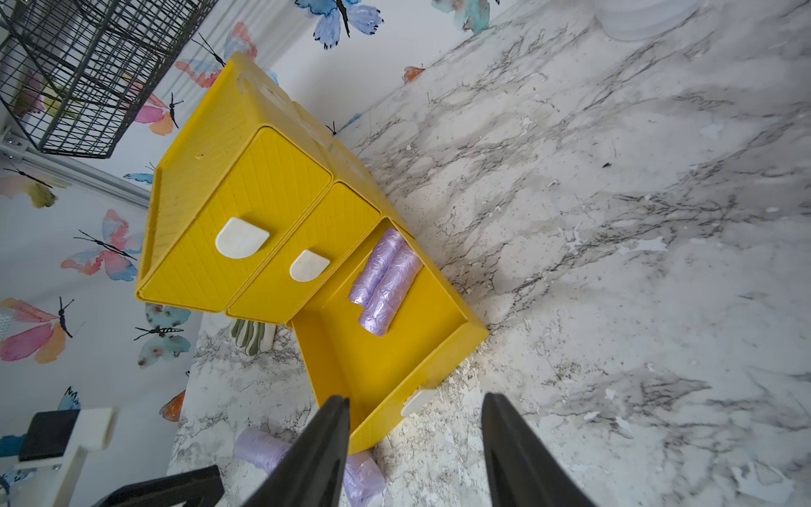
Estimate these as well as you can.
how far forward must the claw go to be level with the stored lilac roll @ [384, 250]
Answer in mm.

Close to 255 mm.

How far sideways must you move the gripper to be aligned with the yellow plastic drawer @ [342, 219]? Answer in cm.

Looks like 6.9 cm to the left.

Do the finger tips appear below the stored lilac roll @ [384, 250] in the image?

Yes.

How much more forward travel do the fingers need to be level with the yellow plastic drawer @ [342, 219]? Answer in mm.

About 213 mm, forward only.

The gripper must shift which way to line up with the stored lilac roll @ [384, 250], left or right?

Should be left.

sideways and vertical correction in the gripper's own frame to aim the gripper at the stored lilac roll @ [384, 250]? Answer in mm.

Go 31 mm to the left and 70 mm down.

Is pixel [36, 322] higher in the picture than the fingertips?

Yes.

